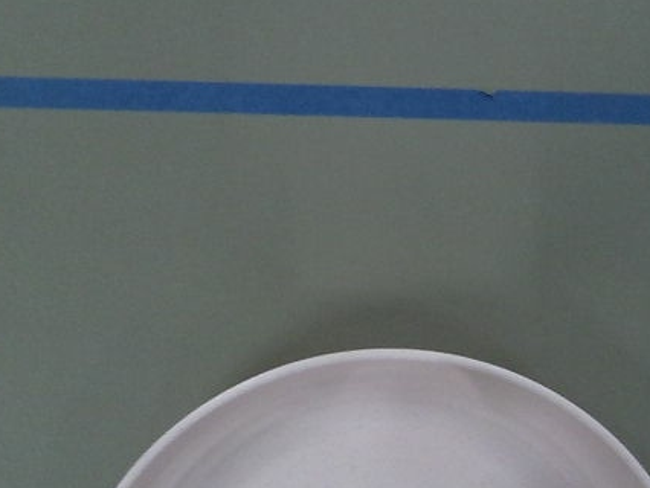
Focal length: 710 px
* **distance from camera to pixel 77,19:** 9.4 inches
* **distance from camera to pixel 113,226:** 9.4 inches
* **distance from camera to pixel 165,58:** 9.3 inches
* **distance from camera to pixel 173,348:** 9.4 inches
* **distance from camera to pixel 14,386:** 9.5 inches
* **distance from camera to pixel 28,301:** 9.5 inches
